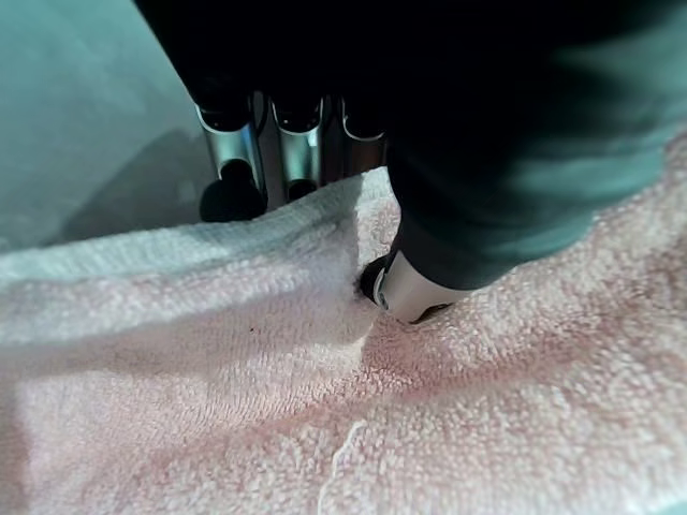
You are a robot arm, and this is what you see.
**At what distance from the camera does point (x=177, y=422) appear?
[A] 43.0 centimeters
[B] 81.8 centimeters
[C] 11.9 centimeters
[D] 22.6 centimeters**
C

**I'd like the distance from the camera to point (x=224, y=205).
[A] 2.8 centimeters
[B] 5.5 centimeters
[C] 11.1 centimeters
[D] 1.4 centimeters**
C

**Distance of point (x=617, y=58) from the lens?
[A] 2.4 centimeters
[B] 4.0 centimeters
[C] 6.7 centimeters**
B

**Which is at a greater distance from the camera, point (x=462, y=202) or point (x=213, y=392)?
[A] point (x=213, y=392)
[B] point (x=462, y=202)**
A

**Point (x=457, y=226) or point (x=271, y=387), which one's closer?
[A] point (x=271, y=387)
[B] point (x=457, y=226)**
B

**Could you tell me how far apart point (x=224, y=205) and point (x=457, y=226) really are?
[A] 15.9 centimeters
[B] 7.8 centimeters**
B

